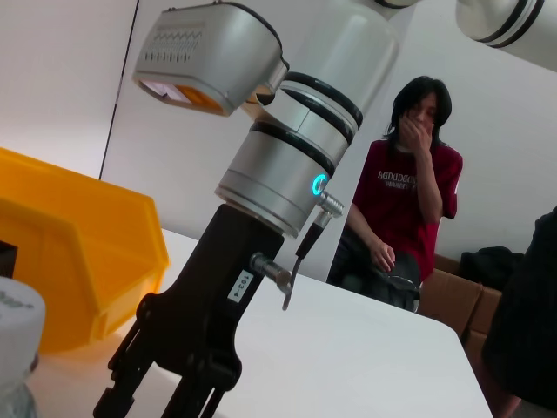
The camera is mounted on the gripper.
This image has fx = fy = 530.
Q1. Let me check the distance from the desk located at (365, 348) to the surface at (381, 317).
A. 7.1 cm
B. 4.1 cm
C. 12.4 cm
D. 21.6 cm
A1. C

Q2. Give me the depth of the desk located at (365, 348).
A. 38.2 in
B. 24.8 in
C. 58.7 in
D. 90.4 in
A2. B

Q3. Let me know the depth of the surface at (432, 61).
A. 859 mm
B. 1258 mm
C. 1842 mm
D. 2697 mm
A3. D

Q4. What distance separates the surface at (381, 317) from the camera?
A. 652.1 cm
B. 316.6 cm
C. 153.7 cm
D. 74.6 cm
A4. D

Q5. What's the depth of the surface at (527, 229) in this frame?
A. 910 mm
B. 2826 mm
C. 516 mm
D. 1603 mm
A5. B

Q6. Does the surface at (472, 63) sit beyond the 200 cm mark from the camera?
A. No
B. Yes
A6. B

